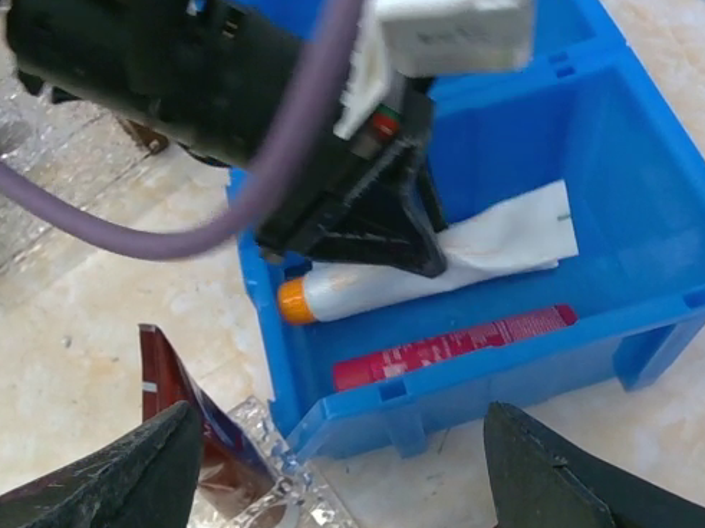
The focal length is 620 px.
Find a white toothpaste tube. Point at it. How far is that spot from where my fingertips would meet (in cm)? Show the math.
Where the fingertips would meet: at (345, 415), depth ≈ 14.9 cm
White toothpaste tube: at (516, 238), depth ≈ 31.1 cm
Forward = object depth − fingertip depth = 31.1 − 14.9 = 16.2 cm
Right of the fingertips ≈ 8.1 cm
Down from the fingertips ≈ -6.6 cm
Distance = √(forward² + right² + down²) = √(16.2² + 8.1² + (-6.6)²) = 19.3 cm
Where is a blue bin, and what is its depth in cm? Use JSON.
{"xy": [575, 124], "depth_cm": 35.2}
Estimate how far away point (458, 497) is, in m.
0.350
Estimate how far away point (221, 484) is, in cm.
26.2
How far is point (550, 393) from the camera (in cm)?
35.0
